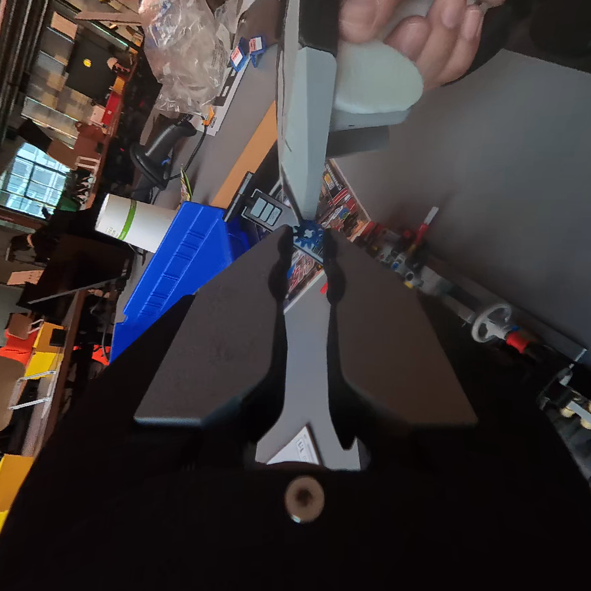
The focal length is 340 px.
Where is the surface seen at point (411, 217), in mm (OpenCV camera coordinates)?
(99, -68, 277)

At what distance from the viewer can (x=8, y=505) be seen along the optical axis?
137.4 cm

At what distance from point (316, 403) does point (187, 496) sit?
0.902ft

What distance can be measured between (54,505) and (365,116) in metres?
0.144

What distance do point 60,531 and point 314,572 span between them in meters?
0.038

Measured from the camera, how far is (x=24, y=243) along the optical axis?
481.8cm

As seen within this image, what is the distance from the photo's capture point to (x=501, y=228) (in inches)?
8.51

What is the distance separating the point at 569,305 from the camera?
0.590 feet

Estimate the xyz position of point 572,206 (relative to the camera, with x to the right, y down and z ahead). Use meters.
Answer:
(0.162, -0.053, 0.186)

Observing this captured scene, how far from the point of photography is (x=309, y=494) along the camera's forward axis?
0.055 meters

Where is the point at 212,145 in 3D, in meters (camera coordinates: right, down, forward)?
(-0.139, -0.259, 0.558)

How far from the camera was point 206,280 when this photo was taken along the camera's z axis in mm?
576

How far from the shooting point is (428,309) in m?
0.090

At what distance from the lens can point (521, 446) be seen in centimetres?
6.2

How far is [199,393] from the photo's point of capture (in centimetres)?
7.2

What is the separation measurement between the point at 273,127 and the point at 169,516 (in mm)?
450

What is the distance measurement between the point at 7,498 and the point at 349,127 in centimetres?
184.1
